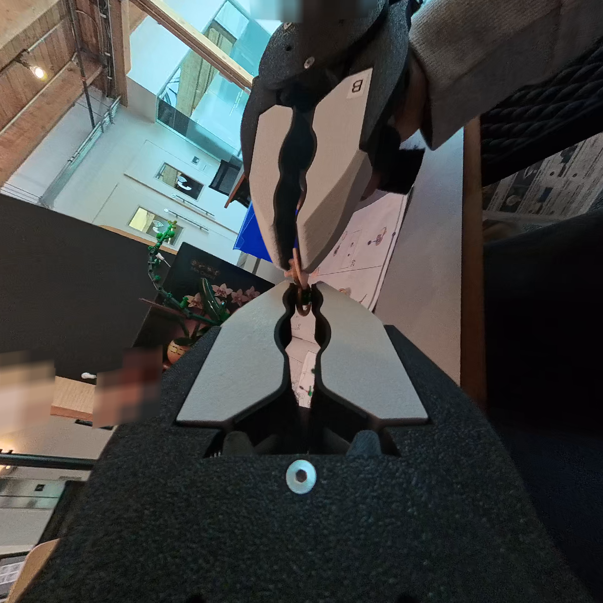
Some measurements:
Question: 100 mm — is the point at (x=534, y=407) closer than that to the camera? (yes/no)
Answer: no

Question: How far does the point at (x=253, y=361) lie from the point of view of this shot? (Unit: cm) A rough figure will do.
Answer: about 8 cm

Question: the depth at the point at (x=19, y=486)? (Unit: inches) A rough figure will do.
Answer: about 172 in

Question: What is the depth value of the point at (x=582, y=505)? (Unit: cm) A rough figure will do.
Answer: about 18 cm

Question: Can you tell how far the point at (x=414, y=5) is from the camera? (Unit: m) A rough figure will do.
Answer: about 1.22 m

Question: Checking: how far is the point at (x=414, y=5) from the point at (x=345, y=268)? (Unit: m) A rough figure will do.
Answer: about 1.73 m

